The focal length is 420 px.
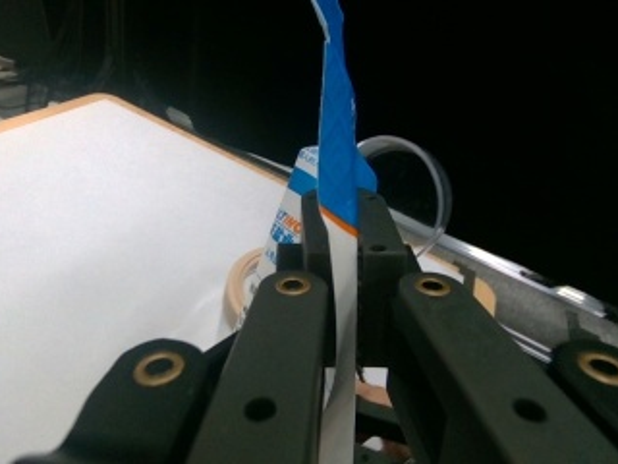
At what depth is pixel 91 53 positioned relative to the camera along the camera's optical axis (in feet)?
5.120

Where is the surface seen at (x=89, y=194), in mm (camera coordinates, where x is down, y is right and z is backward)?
(-37, -213, -406)

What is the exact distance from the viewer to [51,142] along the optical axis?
45.3cm

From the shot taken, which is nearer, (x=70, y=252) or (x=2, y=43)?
(x=70, y=252)

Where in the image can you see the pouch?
(338, 124)

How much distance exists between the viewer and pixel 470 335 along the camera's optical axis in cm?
6.4

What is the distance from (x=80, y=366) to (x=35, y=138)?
11.63 inches

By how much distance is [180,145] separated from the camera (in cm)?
51.4

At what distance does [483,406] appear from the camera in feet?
0.167

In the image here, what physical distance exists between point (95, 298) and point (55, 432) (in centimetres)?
10.1

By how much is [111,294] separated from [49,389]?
82 millimetres

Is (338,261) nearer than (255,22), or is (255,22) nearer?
(338,261)

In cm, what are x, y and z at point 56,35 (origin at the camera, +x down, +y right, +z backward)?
(-73.9, -95.0, -157.2)

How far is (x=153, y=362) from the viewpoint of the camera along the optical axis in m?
0.062

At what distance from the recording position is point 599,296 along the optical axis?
4.437 ft

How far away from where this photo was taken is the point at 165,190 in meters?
0.442

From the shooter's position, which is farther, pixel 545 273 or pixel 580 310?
pixel 580 310

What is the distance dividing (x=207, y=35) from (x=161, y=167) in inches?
41.58
